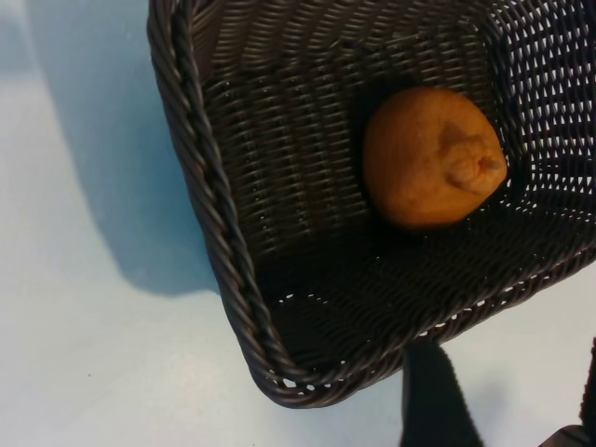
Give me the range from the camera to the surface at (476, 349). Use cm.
39.4 cm
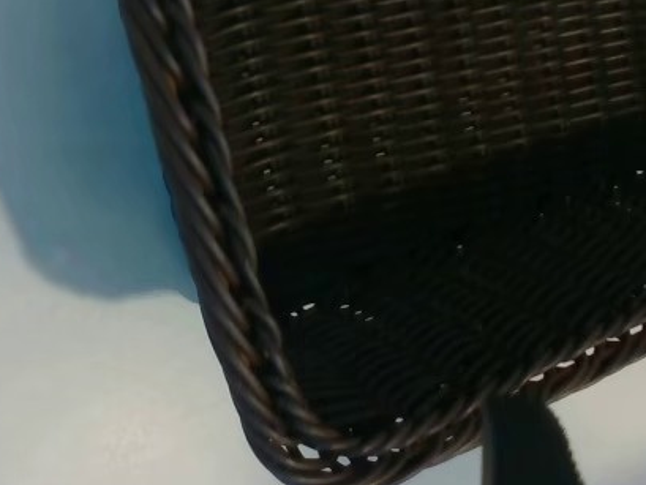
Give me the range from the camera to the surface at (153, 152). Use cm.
29.6 cm
